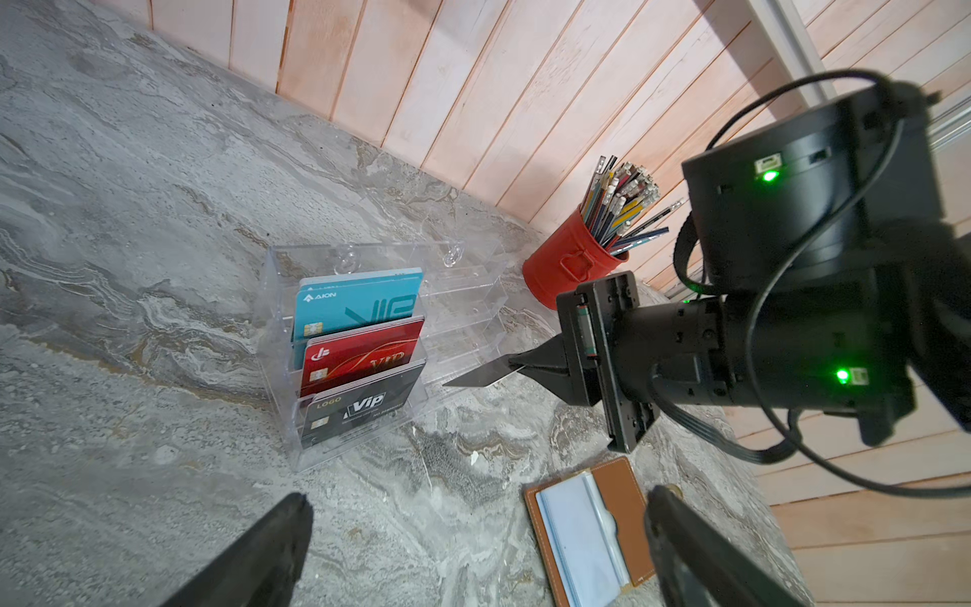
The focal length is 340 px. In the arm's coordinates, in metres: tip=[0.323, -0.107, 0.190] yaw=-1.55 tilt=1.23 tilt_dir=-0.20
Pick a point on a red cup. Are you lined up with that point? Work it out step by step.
Red cup: at (571, 260)
Where the gripper would land if lowered straight down: (316, 572)
Offset right in the image ≈ 0.215 m
Offset up in the image ≈ 0.316 m
Image right, in the arm's axes = (cos(yaw), sin(yaw)) = (cos(-1.55), sin(-1.55)) = (0.021, -1.000)
Image up, in the arm's axes = (-sin(yaw), cos(yaw)) = (1.000, 0.021)
Move = offset right × image right + offset up × image up = 0.215 × (0.021, -1.000) + 0.316 × (1.000, 0.021) = (0.321, -0.208) m
New position = tip + move = (0.323, -0.107) + (0.321, -0.208) = (0.644, -0.315) m
Distance to move = √(0.321² + (-0.208)²) = 0.382 m
Lined up (within 0.02 m)? 0.382 ≥ 0.02, so no
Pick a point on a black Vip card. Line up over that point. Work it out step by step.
Black Vip card: at (365, 399)
Where the gripper would land if lowered straight down: (316, 572)
Offset right in the image ≈ -0.001 m
Offset up in the image ≈ 0.091 m
Image right, in the arm's axes = (cos(yaw), sin(yaw)) = (cos(-1.55), sin(-1.55)) = (0.021, -1.000)
Image up, in the arm's axes = (-sin(yaw), cos(yaw)) = (1.000, 0.021)
Move = offset right × image right + offset up × image up = -0.001 × (0.021, -1.000) + 0.091 × (1.000, 0.021) = (0.091, 0.003) m
New position = tip + move = (0.323, -0.107) + (0.091, 0.003) = (0.414, -0.104) m
Distance to move = √(0.091² + 0.003²) = 0.091 m
Lined up already (within 0.02 m)? 0.091 ≥ 0.02, so no
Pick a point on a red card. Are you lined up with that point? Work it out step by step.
Red card: at (349, 355)
Where the gripper would land if lowered straight down: (316, 572)
Offset right in the image ≈ -0.024 m (as if seen from straight overhead; perspective puts the point's pixel right of the landing spot)
Offset up in the image ≈ 0.104 m
Image right, in the arm's axes = (cos(yaw), sin(yaw)) = (cos(-1.55), sin(-1.55)) = (0.021, -1.000)
Image up, in the arm's axes = (-sin(yaw), cos(yaw)) = (1.000, 0.021)
Move = offset right × image right + offset up × image up = -0.024 × (0.021, -1.000) + 0.104 × (1.000, 0.021) = (0.103, 0.026) m
New position = tip + move = (0.323, -0.107) + (0.103, 0.026) = (0.426, -0.081) m
Distance to move = √(0.103² + 0.026²) = 0.106 m
Lined up (within 0.02 m)? 0.106 ≥ 0.02, so no
